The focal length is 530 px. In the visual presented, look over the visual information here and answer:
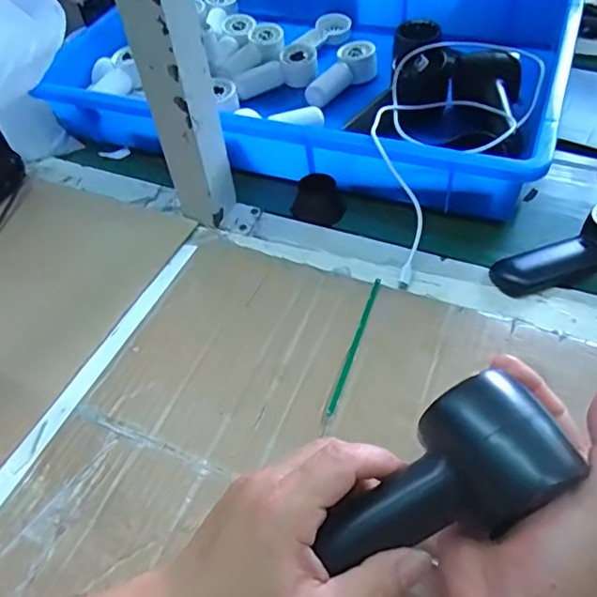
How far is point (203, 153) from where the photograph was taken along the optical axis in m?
0.460

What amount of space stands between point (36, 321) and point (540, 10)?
675 millimetres

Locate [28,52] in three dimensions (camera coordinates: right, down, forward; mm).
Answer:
(-278, -254, 547)

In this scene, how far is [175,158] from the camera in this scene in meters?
0.468

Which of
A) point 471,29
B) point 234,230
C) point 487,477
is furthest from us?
point 471,29

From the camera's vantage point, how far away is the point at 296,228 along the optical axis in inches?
20.15

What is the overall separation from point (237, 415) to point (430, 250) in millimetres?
228

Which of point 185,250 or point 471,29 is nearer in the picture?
point 185,250

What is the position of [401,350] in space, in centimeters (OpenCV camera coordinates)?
(7.9, 4.0, 40.8)

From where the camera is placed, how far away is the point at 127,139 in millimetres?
632

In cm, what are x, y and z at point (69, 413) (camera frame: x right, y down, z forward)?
(-17.2, 8.6, 40.0)

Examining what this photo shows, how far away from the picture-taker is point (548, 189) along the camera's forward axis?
0.530 meters

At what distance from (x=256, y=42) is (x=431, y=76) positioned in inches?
10.02

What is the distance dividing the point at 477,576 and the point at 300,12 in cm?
74.8

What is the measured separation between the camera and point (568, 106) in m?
0.607

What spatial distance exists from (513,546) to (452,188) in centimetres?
32.8

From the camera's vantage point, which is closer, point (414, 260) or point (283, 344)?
point (283, 344)

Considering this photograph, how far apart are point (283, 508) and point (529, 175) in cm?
35.1

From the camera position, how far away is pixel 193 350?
0.424 m

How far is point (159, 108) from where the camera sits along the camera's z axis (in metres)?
0.434

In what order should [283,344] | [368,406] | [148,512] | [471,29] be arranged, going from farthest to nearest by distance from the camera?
[471,29]
[283,344]
[368,406]
[148,512]

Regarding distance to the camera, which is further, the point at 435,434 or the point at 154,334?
the point at 154,334

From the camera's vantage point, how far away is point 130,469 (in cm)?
36.5
